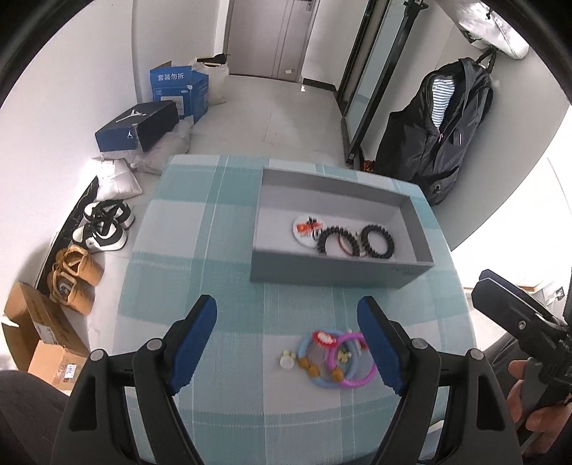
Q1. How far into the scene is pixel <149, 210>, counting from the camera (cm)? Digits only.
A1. 22.9

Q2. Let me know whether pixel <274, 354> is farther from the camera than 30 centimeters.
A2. No

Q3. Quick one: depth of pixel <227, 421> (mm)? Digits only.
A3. 137

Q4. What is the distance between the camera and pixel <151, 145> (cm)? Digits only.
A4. 72.1

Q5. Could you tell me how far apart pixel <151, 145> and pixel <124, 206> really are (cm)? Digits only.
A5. 29.3

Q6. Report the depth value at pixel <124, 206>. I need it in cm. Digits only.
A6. 61.4

